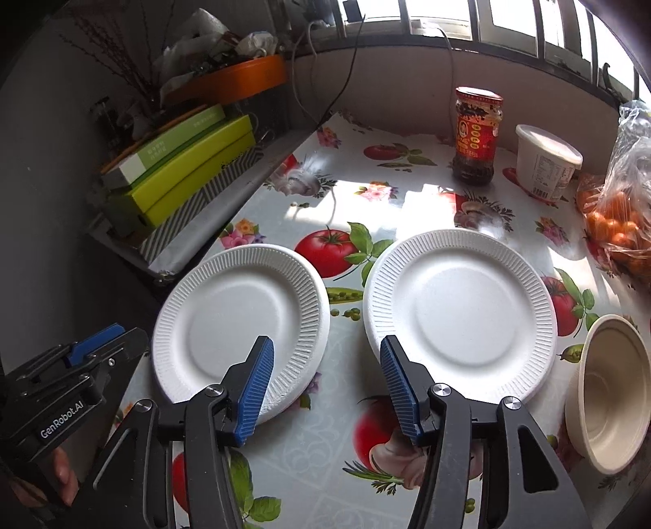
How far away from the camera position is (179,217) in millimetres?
347

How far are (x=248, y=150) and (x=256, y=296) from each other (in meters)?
0.351

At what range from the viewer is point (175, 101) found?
0.390 meters

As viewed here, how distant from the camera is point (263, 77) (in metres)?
0.382

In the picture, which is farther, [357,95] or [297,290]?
[357,95]

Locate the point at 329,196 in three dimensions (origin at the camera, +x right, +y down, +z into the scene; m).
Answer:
(0.007, -0.107, 0.323)

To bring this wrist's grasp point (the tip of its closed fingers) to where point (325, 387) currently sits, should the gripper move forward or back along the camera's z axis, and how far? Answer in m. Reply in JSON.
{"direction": "forward", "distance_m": 0.045}

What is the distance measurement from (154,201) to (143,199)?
1.9cm

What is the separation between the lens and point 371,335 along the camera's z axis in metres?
0.168

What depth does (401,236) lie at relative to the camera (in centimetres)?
25.3

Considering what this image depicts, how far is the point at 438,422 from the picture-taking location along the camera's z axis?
64mm

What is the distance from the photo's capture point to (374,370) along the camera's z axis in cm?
17.5

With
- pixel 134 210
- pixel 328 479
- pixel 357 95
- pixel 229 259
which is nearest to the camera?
pixel 328 479

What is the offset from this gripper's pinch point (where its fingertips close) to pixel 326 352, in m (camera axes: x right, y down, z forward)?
(0.000, 0.023, 0.062)

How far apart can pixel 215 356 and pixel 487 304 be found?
243 mm

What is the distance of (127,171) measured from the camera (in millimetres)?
268

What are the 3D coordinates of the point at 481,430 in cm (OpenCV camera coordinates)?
(5.3, 5.2, 6.0)

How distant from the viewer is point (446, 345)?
0.168m

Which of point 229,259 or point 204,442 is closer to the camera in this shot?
point 204,442

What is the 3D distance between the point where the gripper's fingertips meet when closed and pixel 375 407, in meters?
0.071

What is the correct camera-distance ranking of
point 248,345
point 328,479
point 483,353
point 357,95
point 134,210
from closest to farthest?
1. point 328,479
2. point 483,353
3. point 248,345
4. point 134,210
5. point 357,95

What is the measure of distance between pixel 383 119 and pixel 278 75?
0.254m

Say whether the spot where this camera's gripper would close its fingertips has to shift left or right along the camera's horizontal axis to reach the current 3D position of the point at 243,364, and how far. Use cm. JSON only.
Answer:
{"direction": "left", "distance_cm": 3.5}

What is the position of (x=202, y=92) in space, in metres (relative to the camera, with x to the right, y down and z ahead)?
(-0.248, -0.374, 0.359)

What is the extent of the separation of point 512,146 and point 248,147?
1.792 feet

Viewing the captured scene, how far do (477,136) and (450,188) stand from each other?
8.5 centimetres

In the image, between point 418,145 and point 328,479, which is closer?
point 328,479
